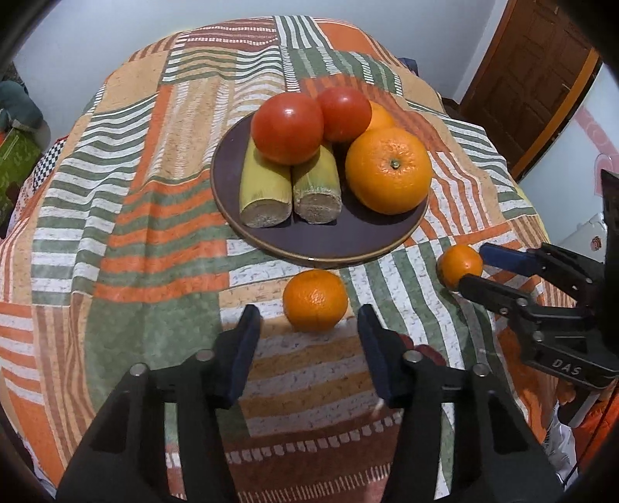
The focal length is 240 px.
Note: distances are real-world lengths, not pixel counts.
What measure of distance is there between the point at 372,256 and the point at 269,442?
0.137 metres

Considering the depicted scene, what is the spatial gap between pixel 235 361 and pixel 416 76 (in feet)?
1.895

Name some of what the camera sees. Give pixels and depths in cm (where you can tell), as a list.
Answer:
- brown door [530, 77]
- dark round plate [320, 247]: 16.2 cm
- striped cloth [115, 231]: 15.6 cm

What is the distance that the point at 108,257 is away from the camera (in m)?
0.142

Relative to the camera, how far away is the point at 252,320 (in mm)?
101

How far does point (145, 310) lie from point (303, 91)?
1.014 feet

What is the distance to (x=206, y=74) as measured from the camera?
252 millimetres

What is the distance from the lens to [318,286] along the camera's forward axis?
12.7cm

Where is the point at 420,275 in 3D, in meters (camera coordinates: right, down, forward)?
(0.082, 0.019, 0.163)

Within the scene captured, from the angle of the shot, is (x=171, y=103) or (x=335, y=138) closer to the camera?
(x=335, y=138)

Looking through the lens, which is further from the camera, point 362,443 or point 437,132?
point 437,132

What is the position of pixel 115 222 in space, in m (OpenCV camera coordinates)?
(-0.176, -0.024, 0.161)

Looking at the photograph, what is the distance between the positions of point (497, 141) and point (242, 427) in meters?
2.182

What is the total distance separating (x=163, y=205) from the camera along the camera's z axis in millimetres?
178

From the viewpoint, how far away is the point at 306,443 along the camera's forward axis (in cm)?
9.9

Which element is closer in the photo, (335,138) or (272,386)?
(272,386)

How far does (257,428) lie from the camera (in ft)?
0.340

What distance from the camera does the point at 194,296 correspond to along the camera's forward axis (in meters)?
0.145
